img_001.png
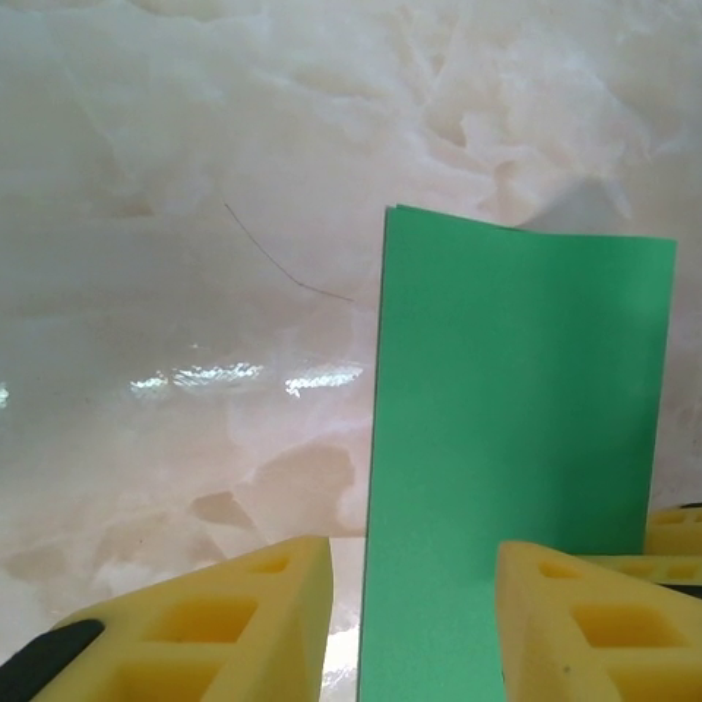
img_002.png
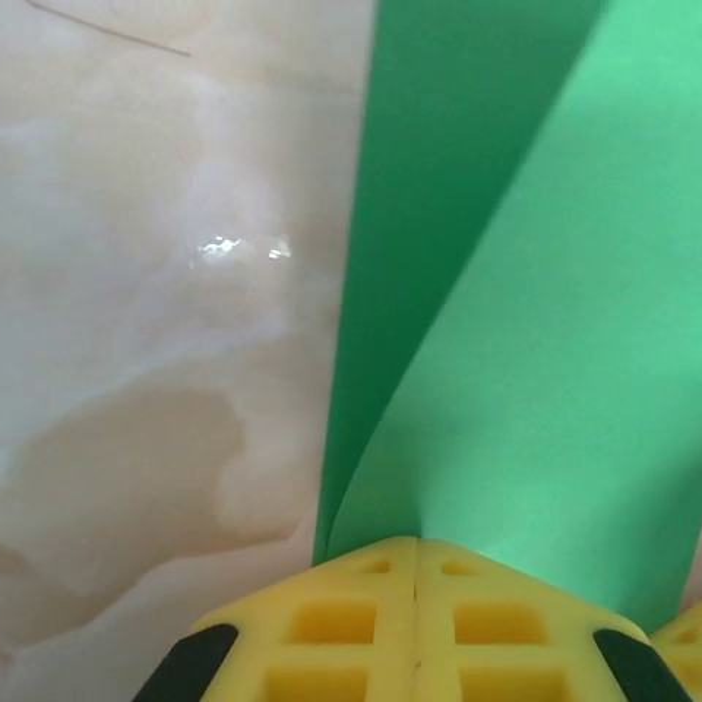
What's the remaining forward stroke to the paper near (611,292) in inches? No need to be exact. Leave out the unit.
1

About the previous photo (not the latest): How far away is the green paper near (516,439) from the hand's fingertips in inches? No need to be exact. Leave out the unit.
3

